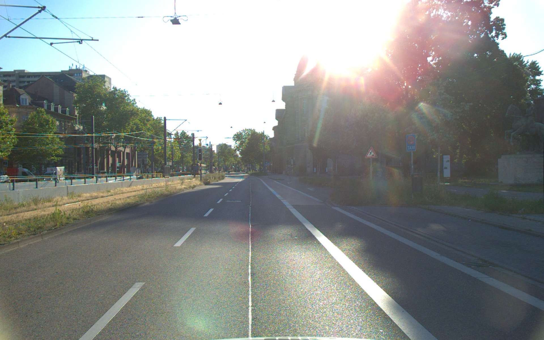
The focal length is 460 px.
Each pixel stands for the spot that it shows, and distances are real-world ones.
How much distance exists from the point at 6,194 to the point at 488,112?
33416mm

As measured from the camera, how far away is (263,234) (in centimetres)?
1084

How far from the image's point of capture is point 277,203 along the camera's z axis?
815 inches

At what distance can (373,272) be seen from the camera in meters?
6.94

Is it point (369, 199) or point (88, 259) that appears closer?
point (88, 259)

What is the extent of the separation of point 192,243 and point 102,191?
19454 mm

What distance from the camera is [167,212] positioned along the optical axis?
16.1 metres

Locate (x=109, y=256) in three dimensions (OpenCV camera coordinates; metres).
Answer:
(-2.92, 1.50, 8.01)

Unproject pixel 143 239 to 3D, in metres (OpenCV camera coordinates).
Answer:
(-2.90, 1.51, 9.97)

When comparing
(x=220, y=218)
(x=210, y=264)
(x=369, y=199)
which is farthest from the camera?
(x=369, y=199)

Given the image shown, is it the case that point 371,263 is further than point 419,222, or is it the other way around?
point 419,222

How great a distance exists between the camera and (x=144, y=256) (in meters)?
8.06

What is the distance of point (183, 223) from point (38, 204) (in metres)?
8.77

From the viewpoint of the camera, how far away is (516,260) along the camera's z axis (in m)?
7.77

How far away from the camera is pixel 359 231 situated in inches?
450

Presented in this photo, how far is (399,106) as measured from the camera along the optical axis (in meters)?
48.0

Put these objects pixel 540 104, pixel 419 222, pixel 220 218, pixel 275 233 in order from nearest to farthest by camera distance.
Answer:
1. pixel 275 233
2. pixel 419 222
3. pixel 220 218
4. pixel 540 104

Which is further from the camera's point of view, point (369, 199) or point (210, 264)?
point (369, 199)

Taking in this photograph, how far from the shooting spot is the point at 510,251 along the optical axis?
334 inches

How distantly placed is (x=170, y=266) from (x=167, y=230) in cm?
434

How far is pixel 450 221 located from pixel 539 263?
18.1 ft

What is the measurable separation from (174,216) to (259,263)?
7.94 meters

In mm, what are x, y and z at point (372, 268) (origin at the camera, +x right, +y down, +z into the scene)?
(1518, 1522, 7220)
